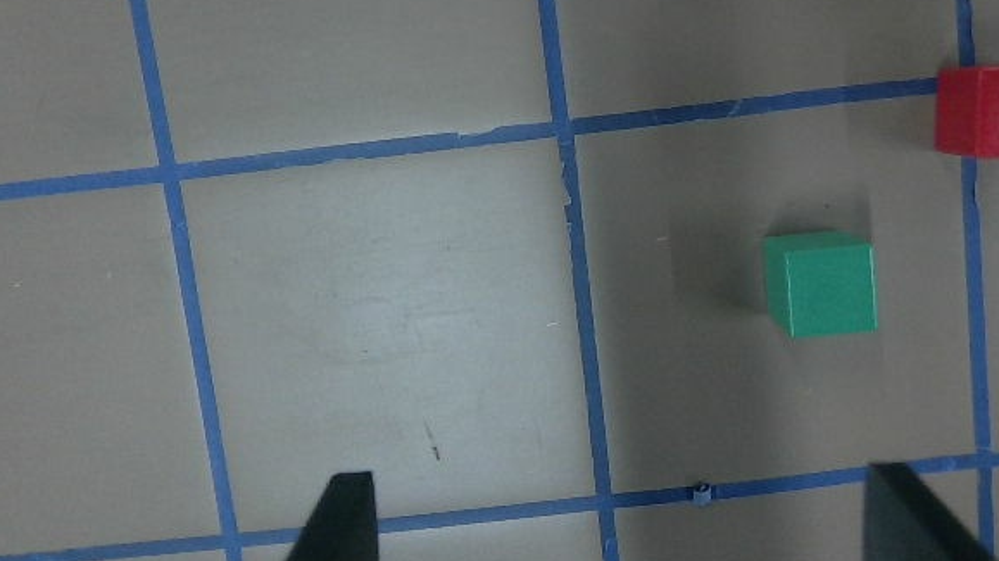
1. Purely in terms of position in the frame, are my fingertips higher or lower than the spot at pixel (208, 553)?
In the frame, the fingertips appear higher than the spot at pixel (208, 553).
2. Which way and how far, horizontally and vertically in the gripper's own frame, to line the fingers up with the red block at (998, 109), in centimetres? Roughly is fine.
The gripper should go 23 centimetres to the right and 8 centimetres up.
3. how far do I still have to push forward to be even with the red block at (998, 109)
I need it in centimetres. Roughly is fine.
That'd be 27 centimetres.
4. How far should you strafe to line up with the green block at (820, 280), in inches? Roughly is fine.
From here, 5 inches to the right.
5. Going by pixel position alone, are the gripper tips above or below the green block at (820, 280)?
The gripper tips appear below the green block at (820, 280) in the photo.
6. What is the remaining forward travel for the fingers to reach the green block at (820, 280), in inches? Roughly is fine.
The green block at (820, 280) is 11 inches ahead.
